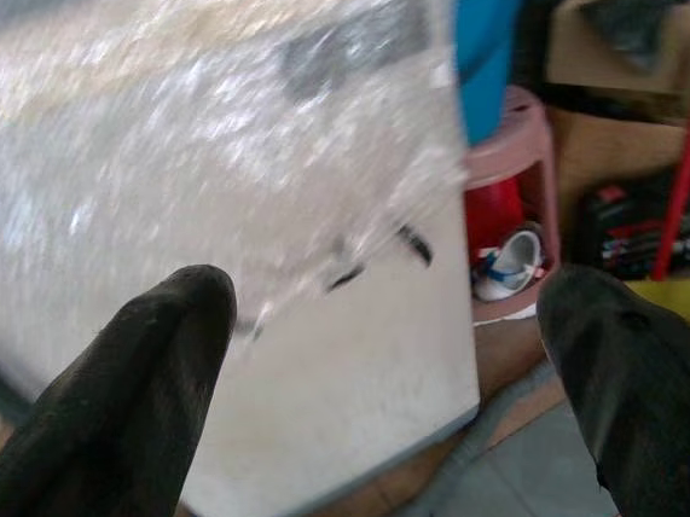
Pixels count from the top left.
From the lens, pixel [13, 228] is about 14.3 inches away.
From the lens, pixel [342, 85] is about 16.0 inches away.
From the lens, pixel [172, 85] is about 14.0 inches away.
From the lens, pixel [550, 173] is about 34.0 inches away.
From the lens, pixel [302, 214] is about 17.4 inches away.
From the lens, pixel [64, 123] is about 13.5 inches away.
